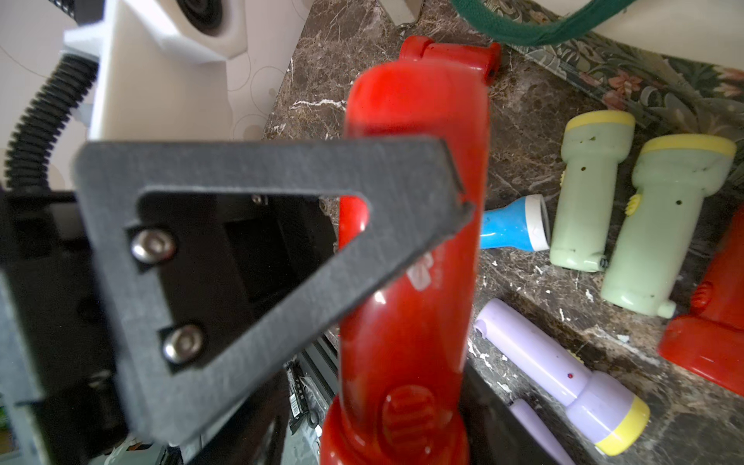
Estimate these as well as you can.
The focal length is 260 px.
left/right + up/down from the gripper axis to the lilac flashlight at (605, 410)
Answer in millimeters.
165 right, 100 down
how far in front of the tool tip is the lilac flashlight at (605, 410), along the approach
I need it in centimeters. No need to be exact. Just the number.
5
